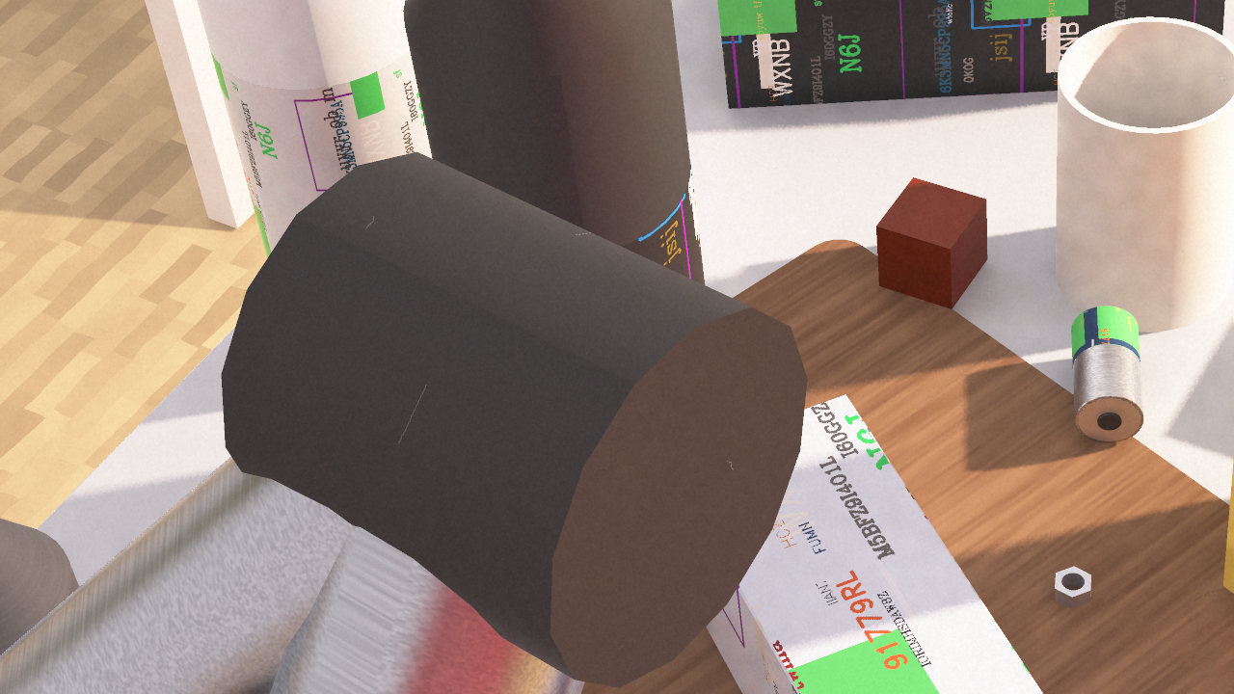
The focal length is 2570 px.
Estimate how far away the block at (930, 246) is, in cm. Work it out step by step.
True size: about 4.6 cm
Edges: (915, 297), (948, 188)
Size in pixels = sqrt((948 - 915)^2 + (297 - 188)^2) = 114 px
Distance from the camera = focal length * true size / size in pixels = 2570 * 4.6 / 114 = 103.7 cm
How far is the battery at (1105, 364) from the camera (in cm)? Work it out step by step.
True size: about 5.5 cm
Edges: (1102, 307), (1110, 441)
Size in pixels = sqrt((1110 - 1102)^2 + (441 - 307)^2) = 134 px
Distance from the camera = focal length * true size / size in pixels = 2570 * 5.5 / 134 = 105.5 cm
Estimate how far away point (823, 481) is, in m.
0.898
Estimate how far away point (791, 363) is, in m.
0.631
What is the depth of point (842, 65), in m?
1.141
